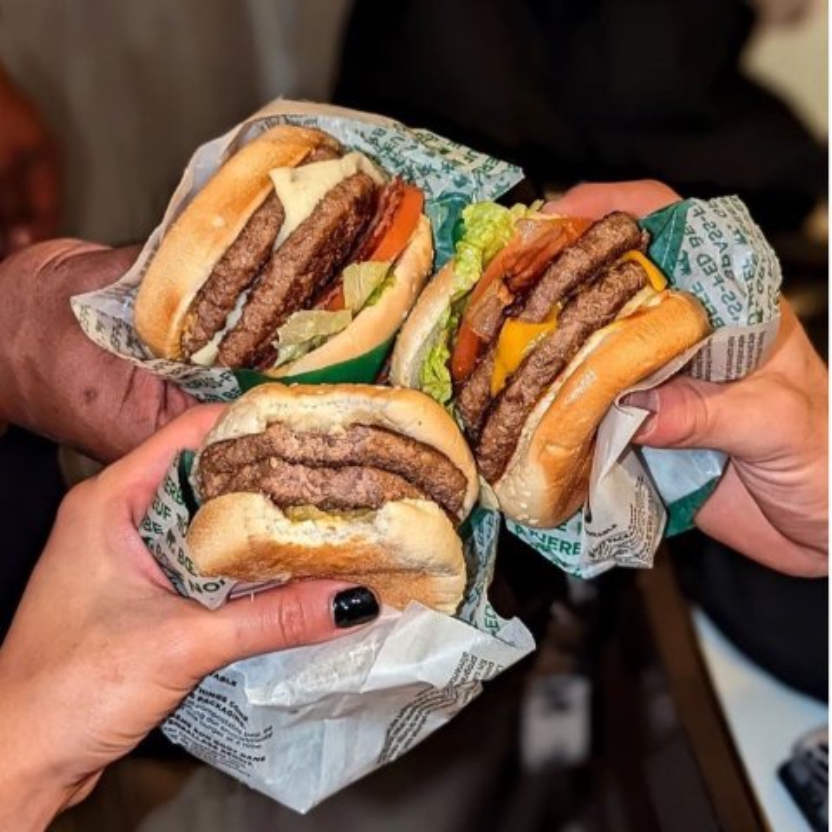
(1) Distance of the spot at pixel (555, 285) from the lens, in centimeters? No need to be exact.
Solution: about 72 centimeters
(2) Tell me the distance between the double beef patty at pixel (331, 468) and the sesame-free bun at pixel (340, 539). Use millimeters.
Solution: about 27 millimeters
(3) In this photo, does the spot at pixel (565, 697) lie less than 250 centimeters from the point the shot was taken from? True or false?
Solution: true
